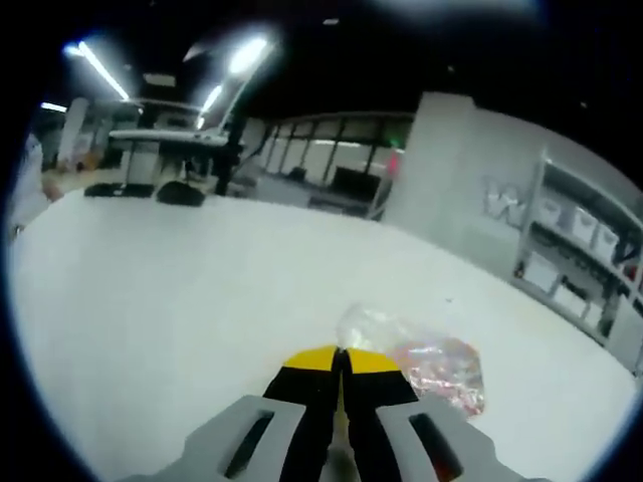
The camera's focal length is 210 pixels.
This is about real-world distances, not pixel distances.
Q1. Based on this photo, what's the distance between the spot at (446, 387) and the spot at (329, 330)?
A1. 9.6 cm.

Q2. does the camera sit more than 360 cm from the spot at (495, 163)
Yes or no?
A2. No.

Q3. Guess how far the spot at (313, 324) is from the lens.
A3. 15.5 cm.

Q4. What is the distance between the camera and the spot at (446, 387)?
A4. 10.3 cm.

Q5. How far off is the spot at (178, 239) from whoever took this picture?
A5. 19.8 cm.

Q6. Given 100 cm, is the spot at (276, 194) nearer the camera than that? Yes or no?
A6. No.

